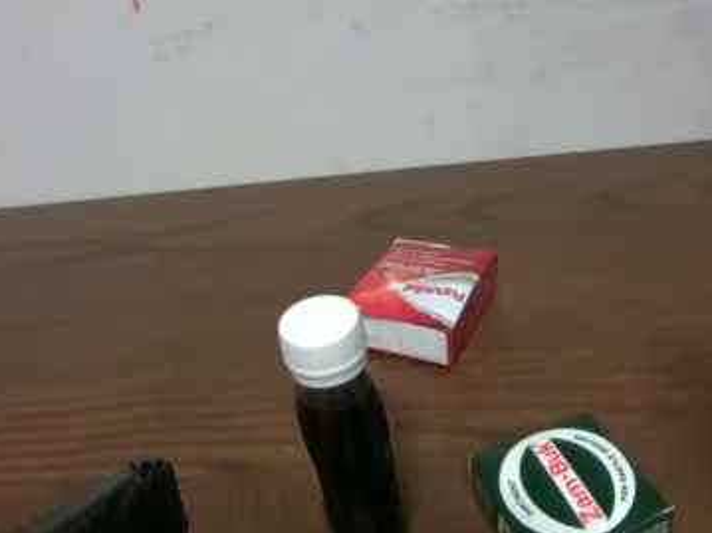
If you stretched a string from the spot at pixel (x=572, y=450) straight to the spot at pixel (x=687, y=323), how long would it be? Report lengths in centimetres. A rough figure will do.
15 centimeters
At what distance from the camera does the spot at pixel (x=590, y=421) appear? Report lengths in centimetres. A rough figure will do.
Depth: 28 centimeters.
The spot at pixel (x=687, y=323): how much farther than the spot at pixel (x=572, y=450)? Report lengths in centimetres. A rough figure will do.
9 centimeters more distance.
